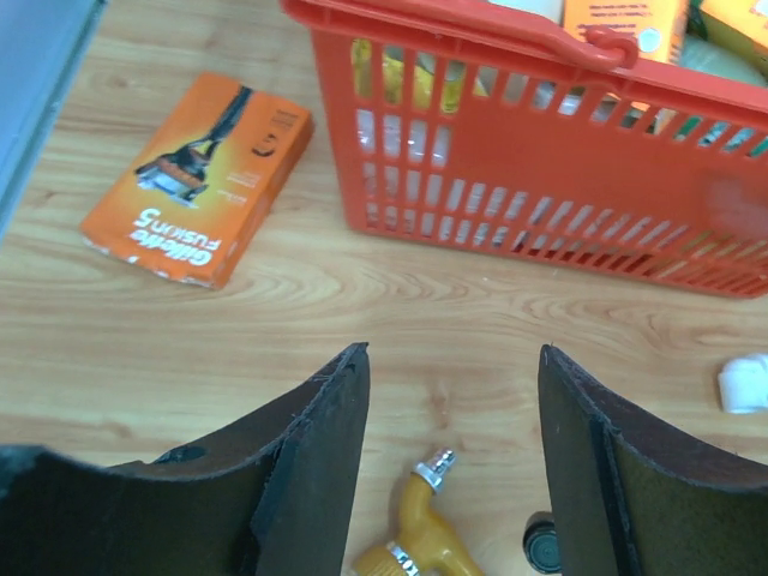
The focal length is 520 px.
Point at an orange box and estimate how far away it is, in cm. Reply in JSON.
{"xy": [174, 221], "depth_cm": 37.9}
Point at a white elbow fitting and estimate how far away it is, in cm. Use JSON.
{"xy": [761, 378], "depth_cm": 41.2}
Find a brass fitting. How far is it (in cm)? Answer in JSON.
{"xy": [425, 549], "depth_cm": 31.6}
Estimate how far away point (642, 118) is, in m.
0.270
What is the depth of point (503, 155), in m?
0.310
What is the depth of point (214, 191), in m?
0.395
